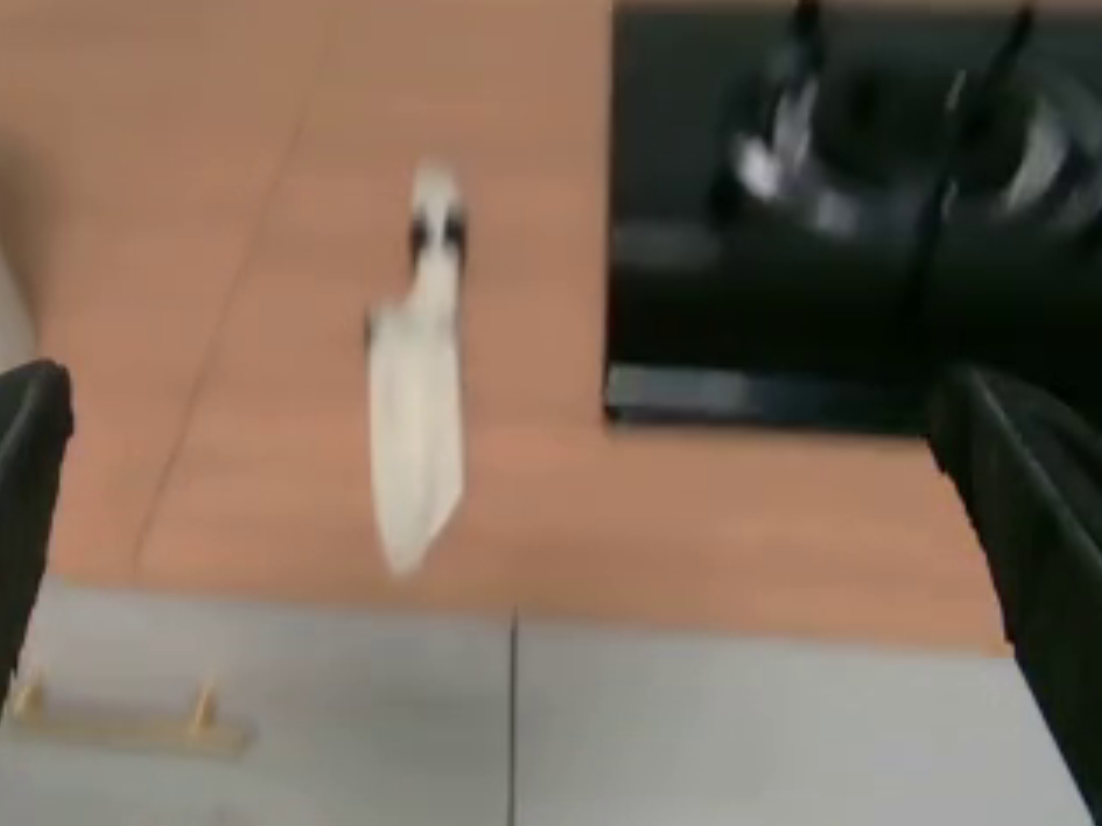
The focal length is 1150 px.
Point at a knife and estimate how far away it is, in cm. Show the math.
Location: (407, 327)
Edges: (369, 369), (460, 369)
Span in the image = 460 - 369 = 91 px
True span ≈ 4.2 cm
Depth = focal length * true span / span in the image = 1150 * 4.2 / 91 = 53.1 cm
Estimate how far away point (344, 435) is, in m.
0.519
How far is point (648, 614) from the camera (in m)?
0.452
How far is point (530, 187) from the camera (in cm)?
64.0
